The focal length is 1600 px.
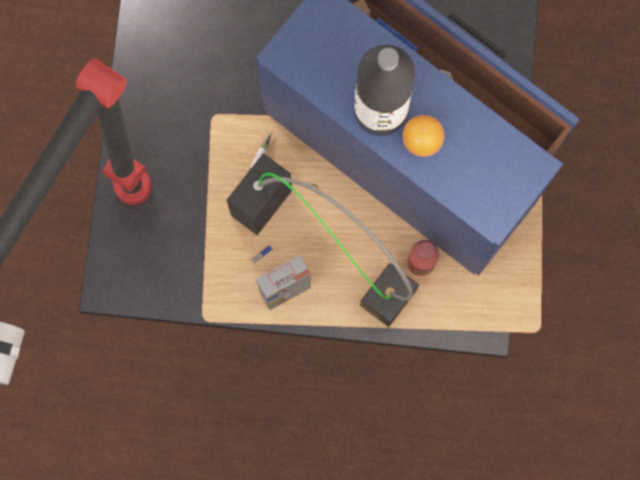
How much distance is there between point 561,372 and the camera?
12.351 ft

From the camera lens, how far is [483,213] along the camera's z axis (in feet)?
8.642

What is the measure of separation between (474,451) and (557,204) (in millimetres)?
623

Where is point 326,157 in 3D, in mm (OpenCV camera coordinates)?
(12, -153, 2976)

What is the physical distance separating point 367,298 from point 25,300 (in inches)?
47.40

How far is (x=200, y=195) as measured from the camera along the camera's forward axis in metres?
2.991

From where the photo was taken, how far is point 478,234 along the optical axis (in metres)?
2.643

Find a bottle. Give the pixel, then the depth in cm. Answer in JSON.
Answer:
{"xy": [383, 89], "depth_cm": 240.9}

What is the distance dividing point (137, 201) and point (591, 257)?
1.305 metres

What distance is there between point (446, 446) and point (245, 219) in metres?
1.087

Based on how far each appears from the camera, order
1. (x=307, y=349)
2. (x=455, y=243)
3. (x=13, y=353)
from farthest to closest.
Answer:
(x=307, y=349), (x=455, y=243), (x=13, y=353)

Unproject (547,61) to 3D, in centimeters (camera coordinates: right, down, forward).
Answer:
(55.3, -43.4, 389.4)

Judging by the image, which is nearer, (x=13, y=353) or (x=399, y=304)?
(x=13, y=353)

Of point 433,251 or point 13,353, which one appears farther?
point 433,251

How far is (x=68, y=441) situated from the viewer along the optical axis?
3.738m

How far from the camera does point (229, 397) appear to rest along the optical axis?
147.84 inches

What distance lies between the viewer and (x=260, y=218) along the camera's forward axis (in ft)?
9.411

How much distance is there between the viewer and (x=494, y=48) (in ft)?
9.088
